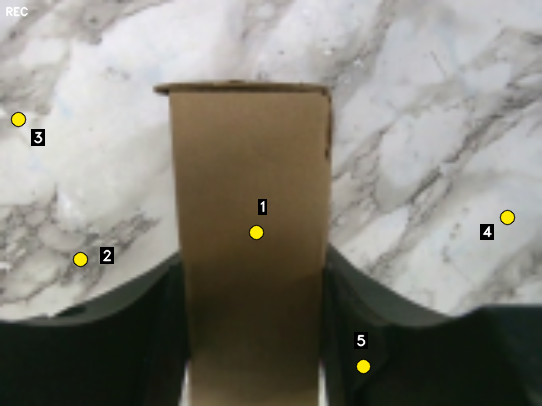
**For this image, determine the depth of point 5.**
About 7.3 cm

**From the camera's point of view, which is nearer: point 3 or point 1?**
Point 1

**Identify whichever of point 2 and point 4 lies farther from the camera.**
Point 4

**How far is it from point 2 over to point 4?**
About 29.0 cm

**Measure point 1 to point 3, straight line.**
About 15.5 cm

